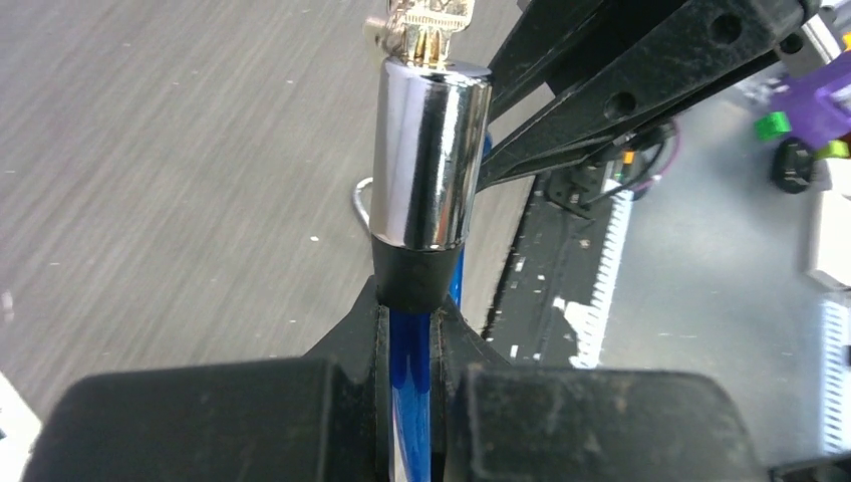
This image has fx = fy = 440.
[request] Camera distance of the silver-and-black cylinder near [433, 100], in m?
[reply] 0.087 m
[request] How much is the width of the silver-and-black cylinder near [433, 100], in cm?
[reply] 2.4 cm
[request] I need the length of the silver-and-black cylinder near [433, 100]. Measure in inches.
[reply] 2.3 in
